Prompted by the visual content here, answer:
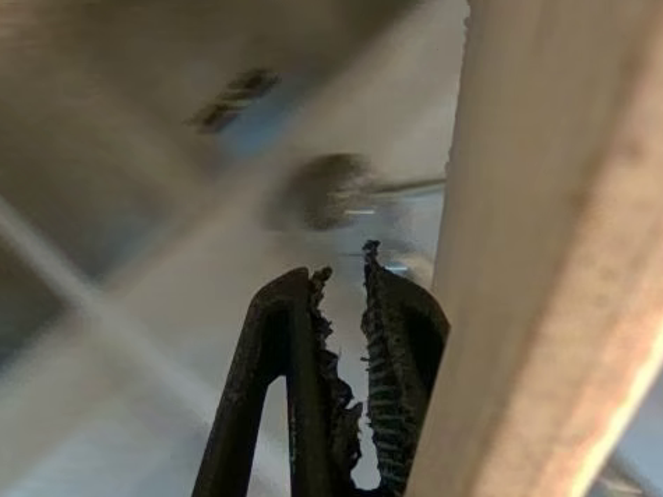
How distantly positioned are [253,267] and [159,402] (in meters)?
0.10

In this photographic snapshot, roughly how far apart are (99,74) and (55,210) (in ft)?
0.29

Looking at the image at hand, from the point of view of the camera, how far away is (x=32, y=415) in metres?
0.49

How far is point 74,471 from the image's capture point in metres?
0.54

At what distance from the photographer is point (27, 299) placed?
49.1cm

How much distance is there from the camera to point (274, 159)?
0.52m

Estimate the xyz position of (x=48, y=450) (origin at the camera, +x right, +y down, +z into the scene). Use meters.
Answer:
(-0.177, 0.125, 0.532)

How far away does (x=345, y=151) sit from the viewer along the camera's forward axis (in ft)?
1.83

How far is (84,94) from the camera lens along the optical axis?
1.734 feet

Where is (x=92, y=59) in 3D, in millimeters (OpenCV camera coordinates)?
(-145, -112, 536)

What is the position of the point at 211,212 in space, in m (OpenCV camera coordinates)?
(-0.070, -0.019, 0.506)

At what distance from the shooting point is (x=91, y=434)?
0.55 metres

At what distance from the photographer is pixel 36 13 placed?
54.4cm

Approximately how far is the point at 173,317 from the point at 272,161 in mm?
112

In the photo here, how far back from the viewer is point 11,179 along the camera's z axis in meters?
0.51
